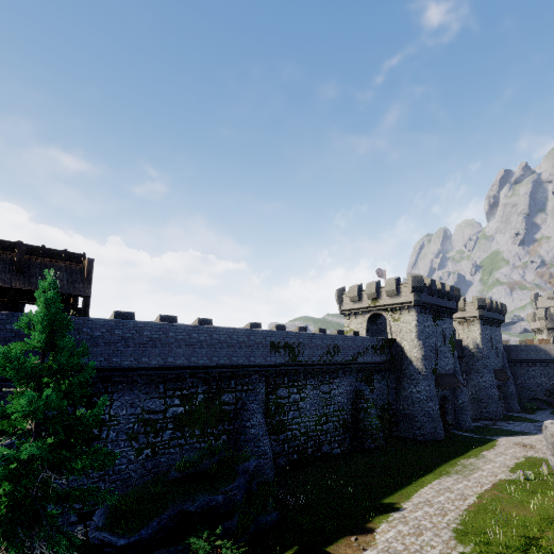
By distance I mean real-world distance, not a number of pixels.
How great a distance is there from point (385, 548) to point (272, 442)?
1181cm

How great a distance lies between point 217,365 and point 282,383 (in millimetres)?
6401

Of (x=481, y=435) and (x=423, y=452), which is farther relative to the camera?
(x=481, y=435)

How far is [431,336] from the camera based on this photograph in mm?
37287

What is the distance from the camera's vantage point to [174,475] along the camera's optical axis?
51.0 ft

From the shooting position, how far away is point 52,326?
10931 mm

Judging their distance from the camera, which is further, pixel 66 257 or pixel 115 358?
pixel 66 257

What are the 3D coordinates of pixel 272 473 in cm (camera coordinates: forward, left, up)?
(2183, 27, -1329)

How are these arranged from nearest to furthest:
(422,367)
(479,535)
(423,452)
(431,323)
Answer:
1. (479,535)
2. (423,452)
3. (422,367)
4. (431,323)

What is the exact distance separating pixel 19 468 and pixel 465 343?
54264 mm

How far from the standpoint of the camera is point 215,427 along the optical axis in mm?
21548

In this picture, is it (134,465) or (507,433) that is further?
(507,433)

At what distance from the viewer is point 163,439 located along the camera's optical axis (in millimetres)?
19307

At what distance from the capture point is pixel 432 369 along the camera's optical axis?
119 feet

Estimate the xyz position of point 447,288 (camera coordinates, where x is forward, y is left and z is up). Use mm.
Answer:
(40628, -20731, -1667)

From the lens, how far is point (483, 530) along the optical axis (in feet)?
47.7

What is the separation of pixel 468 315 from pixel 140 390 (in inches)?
1877

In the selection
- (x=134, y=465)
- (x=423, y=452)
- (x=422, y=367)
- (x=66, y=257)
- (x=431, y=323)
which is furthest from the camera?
(x=431, y=323)

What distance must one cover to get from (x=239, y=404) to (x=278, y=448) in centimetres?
497

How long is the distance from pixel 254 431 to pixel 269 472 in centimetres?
280

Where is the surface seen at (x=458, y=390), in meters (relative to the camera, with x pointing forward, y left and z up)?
(38.81, -21.70, -13.76)

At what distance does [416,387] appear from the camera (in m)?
33.9

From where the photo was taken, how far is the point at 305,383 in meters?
27.5
